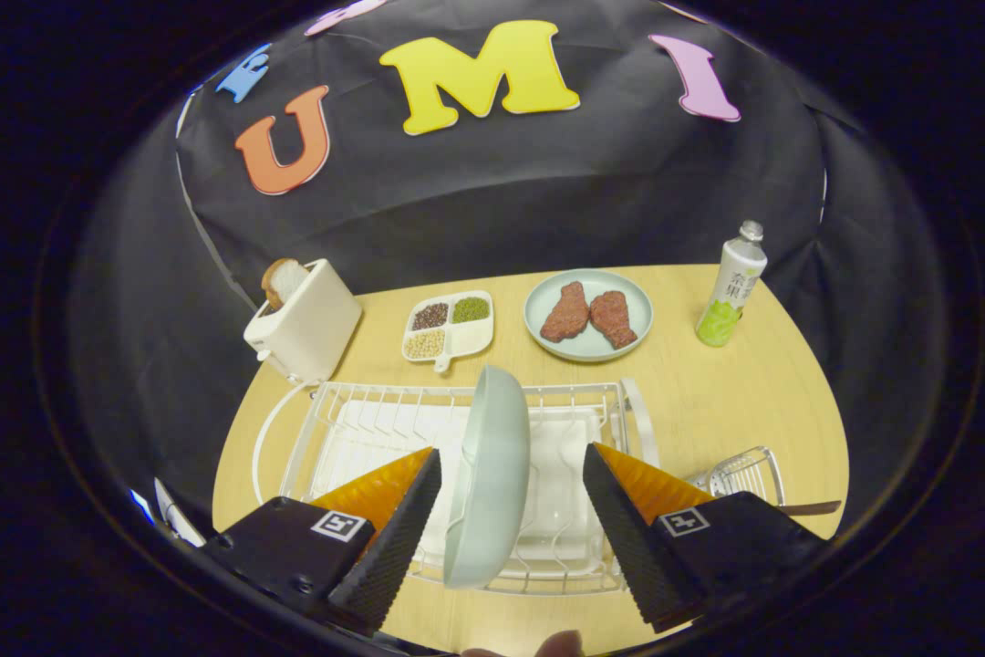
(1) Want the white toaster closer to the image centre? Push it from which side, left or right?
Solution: Left
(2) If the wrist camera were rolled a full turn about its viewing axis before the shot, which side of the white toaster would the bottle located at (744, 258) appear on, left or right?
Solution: Right
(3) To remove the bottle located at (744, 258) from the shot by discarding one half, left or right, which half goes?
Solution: Right
